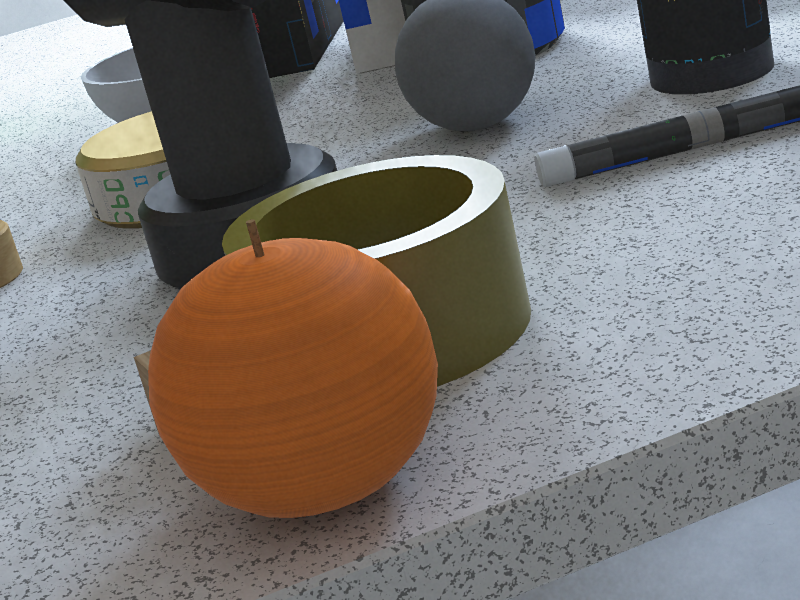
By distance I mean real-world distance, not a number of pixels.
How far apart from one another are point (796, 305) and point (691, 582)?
3.730 ft

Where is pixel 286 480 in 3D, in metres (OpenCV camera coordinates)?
(-0.029, 0.047, 0.388)

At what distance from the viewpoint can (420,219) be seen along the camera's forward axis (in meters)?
0.541

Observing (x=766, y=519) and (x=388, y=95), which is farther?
(x=766, y=519)

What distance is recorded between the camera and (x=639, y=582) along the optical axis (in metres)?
1.578

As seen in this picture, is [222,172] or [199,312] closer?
[199,312]

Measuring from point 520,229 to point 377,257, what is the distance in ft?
0.460

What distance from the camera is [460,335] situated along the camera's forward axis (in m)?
0.476

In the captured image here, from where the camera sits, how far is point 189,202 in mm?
596

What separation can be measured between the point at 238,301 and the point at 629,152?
10.74 inches

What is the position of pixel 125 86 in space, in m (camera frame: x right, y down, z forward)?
(-0.147, -0.114, 0.801)

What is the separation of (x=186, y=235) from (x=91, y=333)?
54 millimetres

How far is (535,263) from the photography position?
1.811 feet

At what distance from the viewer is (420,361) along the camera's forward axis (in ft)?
1.315

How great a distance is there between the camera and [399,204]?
54.1 cm

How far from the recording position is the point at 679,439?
417 mm

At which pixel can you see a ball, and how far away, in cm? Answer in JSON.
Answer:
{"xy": [464, 62], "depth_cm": 67.7}

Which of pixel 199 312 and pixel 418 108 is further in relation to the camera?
pixel 418 108
